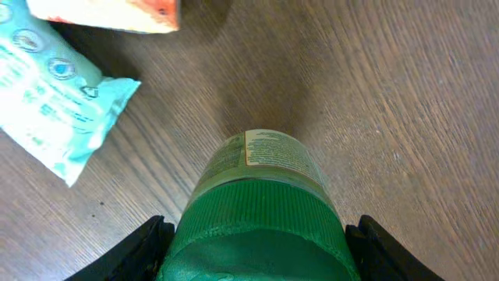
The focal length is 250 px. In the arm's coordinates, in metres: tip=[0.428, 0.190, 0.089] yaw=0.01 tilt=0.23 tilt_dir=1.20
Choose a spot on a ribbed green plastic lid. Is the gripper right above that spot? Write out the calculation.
Ribbed green plastic lid: pixel (260, 231)
Going straight down, the gripper lands at: (236, 158)
Offset right in the picture ~ 0.002 m
Offset up in the picture ~ 0.017 m (as if seen from straight overhead; perspective puts the point's pixel below the landing spot)
Picture right, in the arm's axes = (cos(yaw), sin(yaw)) = (cos(0.01), sin(0.01)) = (1.000, 0.010)
Picture up, in the arm's axes = (-sin(yaw), cos(yaw)) = (-0.010, 1.000)
Move = offset right * picture right + offset up * picture up = 0.002 * (1.000, 0.010) + 0.017 * (-0.010, 1.000) = (0.002, 0.017) m
New position = tip + move = (0.428, 0.190) + (0.002, 0.017) = (0.430, 0.207) m
Distance to move = sqrt(0.002**2 + 0.017**2) = 0.017 m
Lined up (within 0.02 m)? 0.017 < 0.02, so yes
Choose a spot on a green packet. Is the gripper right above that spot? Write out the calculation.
Green packet: pixel (63, 102)
Going straight down, the gripper lands at: (236, 158)
Offset right in the picture ~ -0.096 m
Offset up in the picture ~ 0.044 m
Picture right, in the arm's axes = (cos(yaw), sin(yaw)) = (cos(0.01), sin(0.01)) = (1.000, 0.010)
Picture up, in the arm's axes = (-sin(yaw), cos(yaw)) = (-0.010, 1.000)
Move = offset right * picture right + offset up * picture up = -0.096 * (1.000, 0.010) + 0.044 * (-0.010, 1.000) = (-0.096, 0.043) m
New position = tip + move = (0.428, 0.190) + (-0.096, 0.043) = (0.332, 0.233) m
Distance to move = sqrt((-0.096)**2 + 0.043**2) = 0.105 m
Lined up (within 0.02 m)? 0.105 >= 0.02, so no
